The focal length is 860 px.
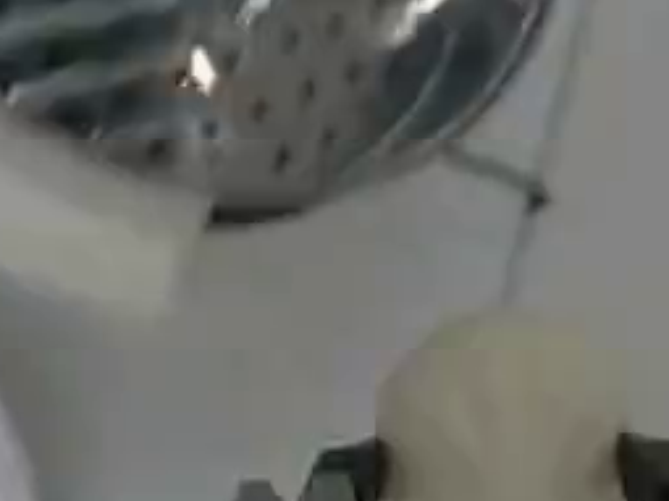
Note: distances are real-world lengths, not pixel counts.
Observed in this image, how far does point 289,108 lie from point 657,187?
0.351 meters

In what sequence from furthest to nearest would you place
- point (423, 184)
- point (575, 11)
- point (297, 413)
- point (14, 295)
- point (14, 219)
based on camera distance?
point (575, 11) → point (423, 184) → point (297, 413) → point (14, 295) → point (14, 219)

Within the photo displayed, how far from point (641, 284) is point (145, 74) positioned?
0.410 m

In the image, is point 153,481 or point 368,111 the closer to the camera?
point 368,111

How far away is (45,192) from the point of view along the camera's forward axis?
275 mm

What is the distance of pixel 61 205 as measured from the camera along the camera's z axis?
278 mm

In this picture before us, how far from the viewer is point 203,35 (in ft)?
1.187

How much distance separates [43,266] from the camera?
0.926ft

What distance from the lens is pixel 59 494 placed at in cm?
45.5

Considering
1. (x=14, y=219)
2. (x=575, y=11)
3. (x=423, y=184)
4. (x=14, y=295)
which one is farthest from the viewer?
(x=575, y=11)

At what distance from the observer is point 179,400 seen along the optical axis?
48.7 cm

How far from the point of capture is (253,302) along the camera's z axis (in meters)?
0.512

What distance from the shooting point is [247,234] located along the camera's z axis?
1.690 ft

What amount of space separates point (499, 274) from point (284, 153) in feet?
0.869

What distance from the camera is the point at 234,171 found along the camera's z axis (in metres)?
0.364

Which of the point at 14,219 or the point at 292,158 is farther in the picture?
the point at 292,158

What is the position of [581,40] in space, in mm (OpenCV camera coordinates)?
(191, -162, 642)

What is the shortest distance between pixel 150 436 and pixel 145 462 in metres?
0.014

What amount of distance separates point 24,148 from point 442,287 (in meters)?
0.345

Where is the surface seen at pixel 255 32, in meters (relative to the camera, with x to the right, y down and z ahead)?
(-0.032, -0.092, 0.373)

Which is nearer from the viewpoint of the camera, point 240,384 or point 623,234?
point 240,384

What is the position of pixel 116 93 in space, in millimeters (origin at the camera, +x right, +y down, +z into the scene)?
(-82, -60, 345)

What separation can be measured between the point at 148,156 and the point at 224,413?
0.197m
